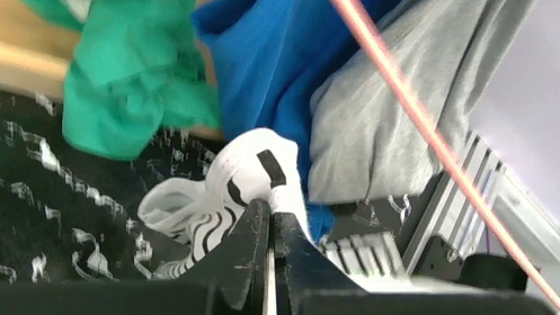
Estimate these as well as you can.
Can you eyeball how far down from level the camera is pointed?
Approx. 57 degrees.
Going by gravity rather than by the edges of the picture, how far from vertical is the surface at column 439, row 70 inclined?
Approx. 27 degrees.
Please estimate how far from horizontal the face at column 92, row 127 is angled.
Approx. 46 degrees.
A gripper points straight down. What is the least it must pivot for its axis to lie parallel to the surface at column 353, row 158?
Approx. 48 degrees.
